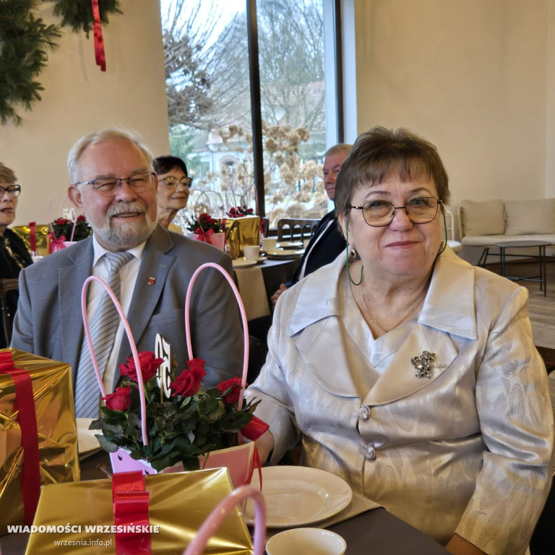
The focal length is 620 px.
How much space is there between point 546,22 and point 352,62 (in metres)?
3.04

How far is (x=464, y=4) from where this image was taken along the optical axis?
25.5 ft

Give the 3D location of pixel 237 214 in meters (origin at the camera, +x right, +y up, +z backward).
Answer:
(-0.31, 0.48, -4.76)

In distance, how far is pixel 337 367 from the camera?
141 centimetres

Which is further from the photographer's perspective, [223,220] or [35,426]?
[223,220]

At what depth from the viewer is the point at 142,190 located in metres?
2.11

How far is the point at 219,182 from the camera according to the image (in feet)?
21.7

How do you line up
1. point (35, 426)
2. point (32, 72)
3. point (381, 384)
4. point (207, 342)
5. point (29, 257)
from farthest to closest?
point (32, 72) → point (29, 257) → point (207, 342) → point (381, 384) → point (35, 426)

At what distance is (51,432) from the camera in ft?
3.31

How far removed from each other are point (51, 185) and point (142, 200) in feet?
11.6

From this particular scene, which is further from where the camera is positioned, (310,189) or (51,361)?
(310,189)

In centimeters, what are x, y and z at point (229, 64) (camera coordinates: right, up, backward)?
(-51, 226, -659)

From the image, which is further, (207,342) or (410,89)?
(410,89)

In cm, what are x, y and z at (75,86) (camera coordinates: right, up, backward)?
(-173, 164, -531)

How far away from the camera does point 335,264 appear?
1.63 meters

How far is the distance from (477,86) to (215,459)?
8.08 meters

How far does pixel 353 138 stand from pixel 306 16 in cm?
147

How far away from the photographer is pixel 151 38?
18.7 feet

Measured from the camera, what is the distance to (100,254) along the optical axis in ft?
6.64

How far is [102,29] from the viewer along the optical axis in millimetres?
5426

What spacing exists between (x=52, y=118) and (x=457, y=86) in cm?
507

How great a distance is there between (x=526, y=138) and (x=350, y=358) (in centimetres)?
796

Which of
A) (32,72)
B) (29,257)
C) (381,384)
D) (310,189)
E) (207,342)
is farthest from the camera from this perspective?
(310,189)
